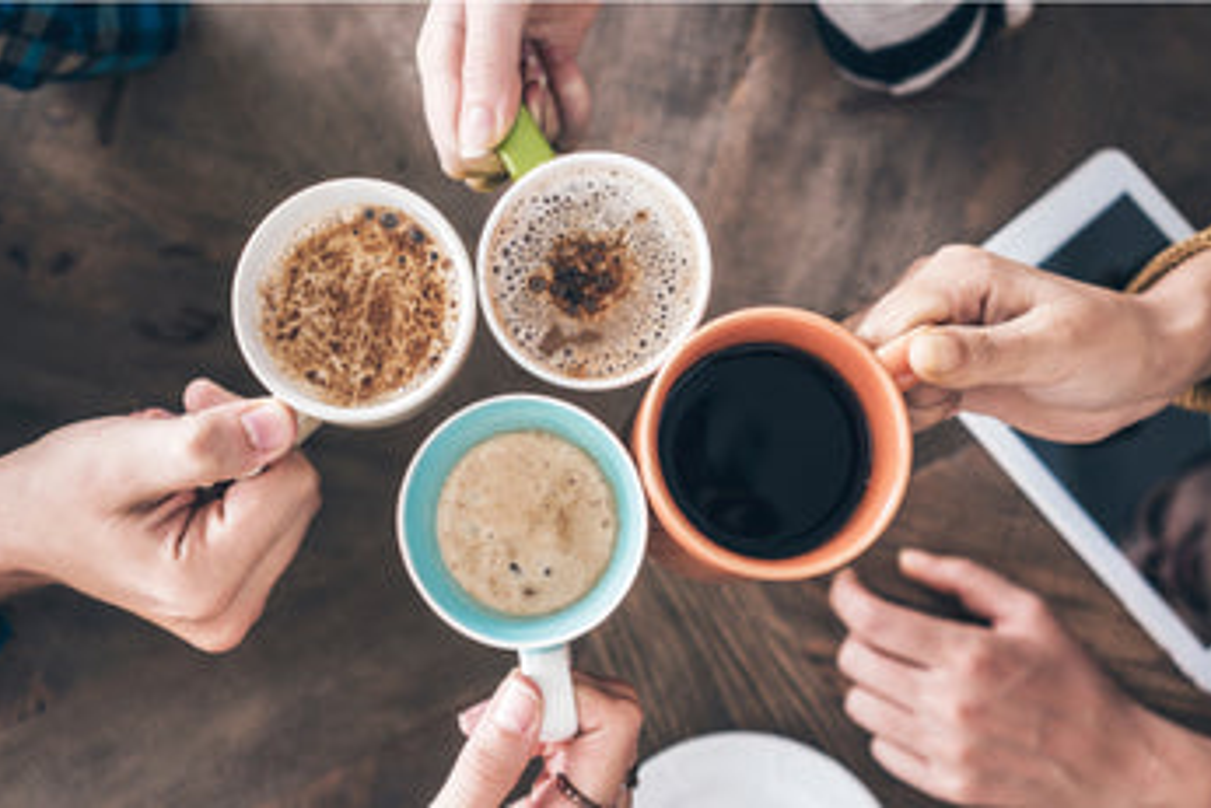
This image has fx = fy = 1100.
> Tell me if the white mug with cinnamon topping @ 355,302 is wider than 5cm. Return JSON.
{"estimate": true}
> Checking: how far is the white tablet from my camera right now, in cm? Roughly is fine. Return JSON.
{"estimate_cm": 48}
> how far between the white ceramic cup @ 299,229 and the orange ceramic mug @ 869,431
Answer in cm. Roughly is fine. Return JSON.
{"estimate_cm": 21}
> how wide the white ceramic cup @ 299,229 is, in cm? Roughly is fine. Return JSON.
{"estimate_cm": 9}
